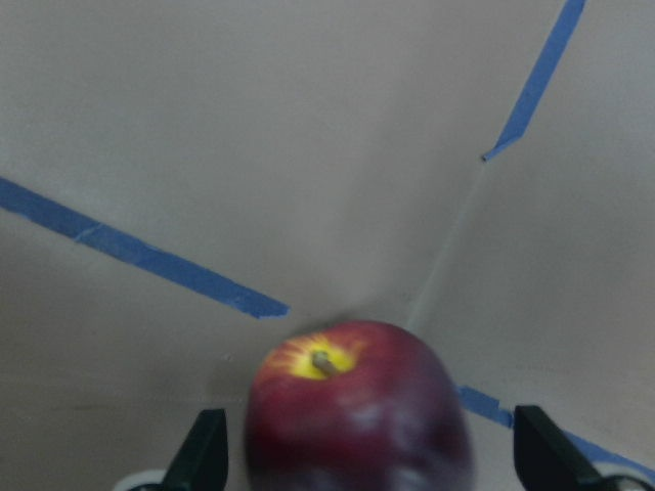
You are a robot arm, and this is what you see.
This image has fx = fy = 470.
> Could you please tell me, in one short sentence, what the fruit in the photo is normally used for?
It is normally used for eating.
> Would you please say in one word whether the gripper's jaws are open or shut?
Open
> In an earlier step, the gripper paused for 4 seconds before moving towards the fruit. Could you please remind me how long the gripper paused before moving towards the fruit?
4 seconds
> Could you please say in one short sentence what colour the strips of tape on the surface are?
The strips of tape are blue.
